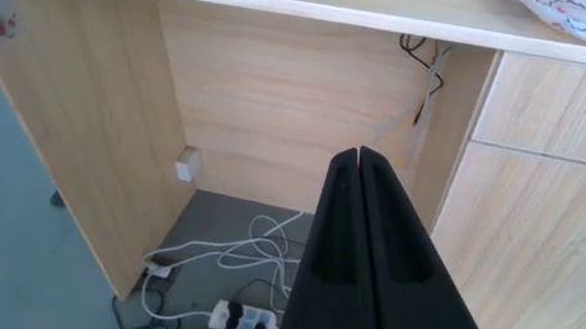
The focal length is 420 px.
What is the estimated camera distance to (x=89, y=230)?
3.523ft

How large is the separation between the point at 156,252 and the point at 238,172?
1.152ft

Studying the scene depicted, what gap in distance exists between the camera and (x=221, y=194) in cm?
153.7

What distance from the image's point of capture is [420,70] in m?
1.015

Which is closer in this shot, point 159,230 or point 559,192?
point 559,192

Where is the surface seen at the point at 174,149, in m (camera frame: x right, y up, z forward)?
(-0.353, 0.044, 1.353)

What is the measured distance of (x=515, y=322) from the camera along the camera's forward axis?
0.786m

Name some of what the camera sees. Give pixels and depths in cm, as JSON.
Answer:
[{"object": "power strip", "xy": [239, 319], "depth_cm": 119.0}]

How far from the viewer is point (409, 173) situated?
1227 millimetres

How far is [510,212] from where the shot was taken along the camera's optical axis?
0.614m

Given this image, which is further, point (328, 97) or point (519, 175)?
point (328, 97)

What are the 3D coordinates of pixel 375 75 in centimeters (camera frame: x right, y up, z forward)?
(21.2, 22.0, 105.8)

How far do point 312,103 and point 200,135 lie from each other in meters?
0.405

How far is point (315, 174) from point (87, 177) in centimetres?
63.0

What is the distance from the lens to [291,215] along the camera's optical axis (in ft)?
4.804

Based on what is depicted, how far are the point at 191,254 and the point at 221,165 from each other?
300mm

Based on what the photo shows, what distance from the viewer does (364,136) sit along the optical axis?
46.92 inches

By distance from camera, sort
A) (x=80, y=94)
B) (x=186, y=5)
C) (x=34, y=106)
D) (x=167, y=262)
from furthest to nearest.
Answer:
(x=167, y=262) > (x=186, y=5) > (x=80, y=94) > (x=34, y=106)
